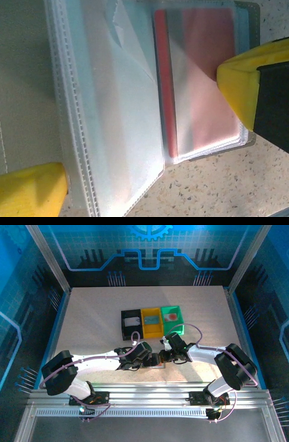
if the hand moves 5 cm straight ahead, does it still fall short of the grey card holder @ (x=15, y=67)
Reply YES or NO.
NO
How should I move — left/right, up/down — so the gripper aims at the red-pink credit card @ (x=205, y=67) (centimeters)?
Move the gripper 1.4 cm to the right and 2.1 cm up.
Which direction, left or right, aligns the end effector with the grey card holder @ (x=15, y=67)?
Left, I think.
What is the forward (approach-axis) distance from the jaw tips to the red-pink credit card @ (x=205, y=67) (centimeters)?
Something like 6.6 cm.
